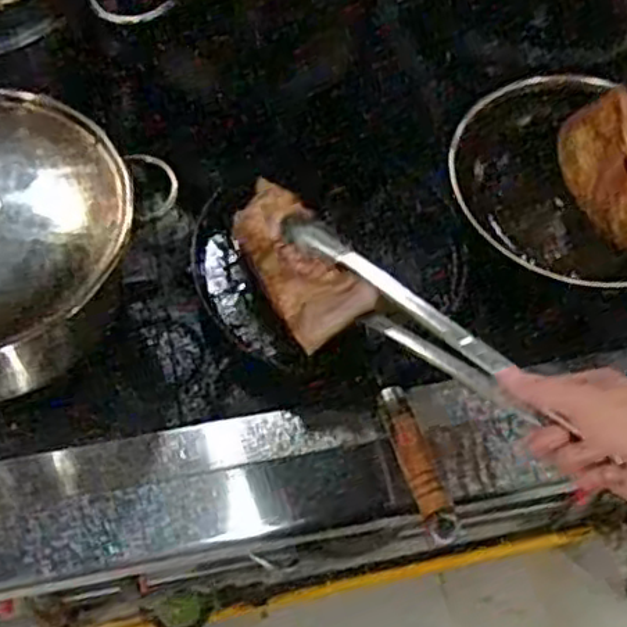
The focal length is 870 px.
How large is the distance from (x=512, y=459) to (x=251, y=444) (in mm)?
224

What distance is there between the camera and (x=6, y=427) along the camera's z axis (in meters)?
0.728

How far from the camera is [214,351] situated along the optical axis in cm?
78.1

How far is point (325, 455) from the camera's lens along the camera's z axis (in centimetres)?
75.5

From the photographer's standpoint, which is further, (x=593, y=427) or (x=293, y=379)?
(x=293, y=379)

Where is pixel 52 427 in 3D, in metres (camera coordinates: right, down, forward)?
(-0.221, 0.097, 0.731)

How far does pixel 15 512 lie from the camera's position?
71.6 centimetres

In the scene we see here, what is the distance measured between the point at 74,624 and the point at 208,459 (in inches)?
32.50

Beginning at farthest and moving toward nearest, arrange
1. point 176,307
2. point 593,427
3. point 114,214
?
point 176,307 → point 114,214 → point 593,427

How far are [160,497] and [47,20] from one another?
0.473 metres

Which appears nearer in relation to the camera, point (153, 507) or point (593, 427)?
point (593, 427)

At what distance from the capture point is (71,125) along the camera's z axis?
2.408ft

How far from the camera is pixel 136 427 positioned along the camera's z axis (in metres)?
0.741

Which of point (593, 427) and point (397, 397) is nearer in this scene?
point (593, 427)

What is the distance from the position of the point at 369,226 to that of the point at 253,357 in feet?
0.632

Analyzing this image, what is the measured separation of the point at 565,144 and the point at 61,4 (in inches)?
19.90

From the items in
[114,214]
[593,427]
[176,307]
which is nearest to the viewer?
[593,427]

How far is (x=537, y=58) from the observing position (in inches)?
34.62

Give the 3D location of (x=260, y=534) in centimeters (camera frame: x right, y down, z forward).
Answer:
(-4.6, 19.1, 74.6)

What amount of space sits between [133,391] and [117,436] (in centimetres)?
4.2

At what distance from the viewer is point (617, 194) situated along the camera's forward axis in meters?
0.779

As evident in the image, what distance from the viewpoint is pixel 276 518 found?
0.752 meters

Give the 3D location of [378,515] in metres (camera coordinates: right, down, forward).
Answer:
(0.057, 0.177, 0.761)
